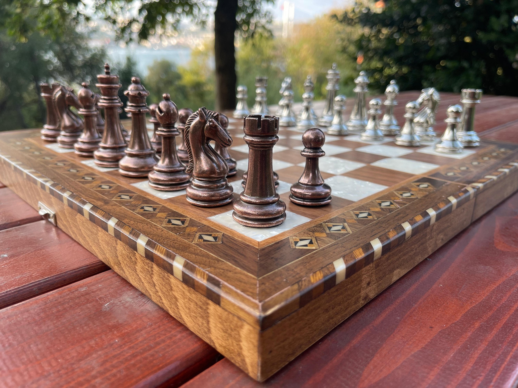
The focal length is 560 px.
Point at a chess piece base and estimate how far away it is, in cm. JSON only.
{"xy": [259, 222], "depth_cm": 26.8}
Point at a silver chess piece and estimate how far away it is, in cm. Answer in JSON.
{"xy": [359, 105], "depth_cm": 52.6}
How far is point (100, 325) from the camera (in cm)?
23.8
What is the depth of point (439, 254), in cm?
30.2
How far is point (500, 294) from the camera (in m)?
0.265
